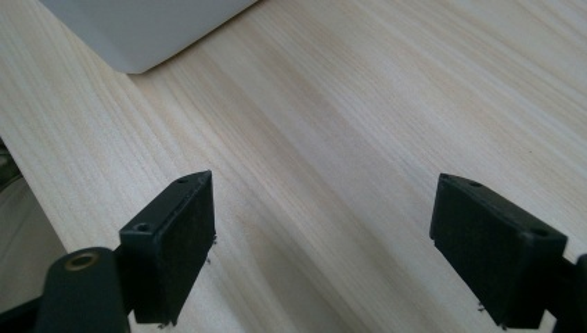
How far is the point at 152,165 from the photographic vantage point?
0.14 metres

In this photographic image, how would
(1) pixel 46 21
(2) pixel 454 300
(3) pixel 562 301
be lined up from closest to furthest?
(3) pixel 562 301 < (2) pixel 454 300 < (1) pixel 46 21

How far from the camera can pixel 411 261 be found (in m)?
0.12

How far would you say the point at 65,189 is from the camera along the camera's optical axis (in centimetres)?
13.9

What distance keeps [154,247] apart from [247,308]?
0.07m

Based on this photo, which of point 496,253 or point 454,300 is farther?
point 454,300

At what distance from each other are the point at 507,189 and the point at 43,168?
215 millimetres

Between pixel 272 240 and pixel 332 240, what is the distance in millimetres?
26

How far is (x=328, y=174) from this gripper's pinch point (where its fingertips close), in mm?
26

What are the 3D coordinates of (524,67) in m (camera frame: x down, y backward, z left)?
(-0.050, -0.149, -0.116)

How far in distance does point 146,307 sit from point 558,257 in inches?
3.54

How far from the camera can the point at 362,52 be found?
6.13 inches

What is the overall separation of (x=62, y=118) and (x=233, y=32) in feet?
0.32

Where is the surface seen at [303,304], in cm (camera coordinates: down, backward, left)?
(5.5, -12.1, -0.5)

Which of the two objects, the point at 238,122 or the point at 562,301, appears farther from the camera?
the point at 238,122

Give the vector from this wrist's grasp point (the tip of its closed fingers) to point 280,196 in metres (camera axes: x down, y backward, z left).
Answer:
(0.005, -0.022, 0.014)

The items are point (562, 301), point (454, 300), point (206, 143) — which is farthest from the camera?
point (206, 143)

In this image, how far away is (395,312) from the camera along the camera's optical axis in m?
0.12

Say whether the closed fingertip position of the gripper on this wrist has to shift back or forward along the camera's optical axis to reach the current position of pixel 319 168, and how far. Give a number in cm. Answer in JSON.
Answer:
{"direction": "forward", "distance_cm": 2.5}

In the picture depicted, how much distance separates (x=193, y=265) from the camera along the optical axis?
0.270 feet

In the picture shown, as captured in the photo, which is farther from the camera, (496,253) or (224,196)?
(224,196)

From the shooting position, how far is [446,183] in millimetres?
90

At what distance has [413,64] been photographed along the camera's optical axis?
15.2 centimetres

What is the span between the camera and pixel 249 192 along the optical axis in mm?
136

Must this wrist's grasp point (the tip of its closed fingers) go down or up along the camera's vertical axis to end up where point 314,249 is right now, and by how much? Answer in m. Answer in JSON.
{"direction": "down", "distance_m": 0.026}

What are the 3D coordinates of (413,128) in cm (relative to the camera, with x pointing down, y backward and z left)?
(-1.8, -14.2, -5.7)

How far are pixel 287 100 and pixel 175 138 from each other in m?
0.06
